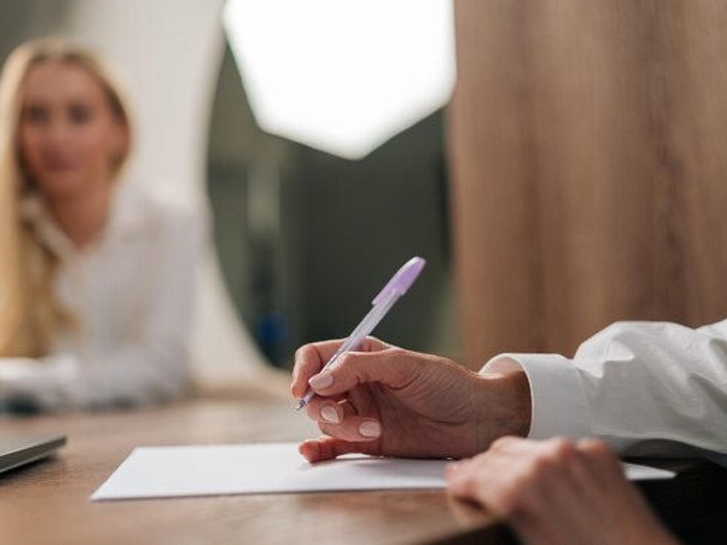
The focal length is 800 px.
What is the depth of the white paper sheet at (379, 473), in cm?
51.2
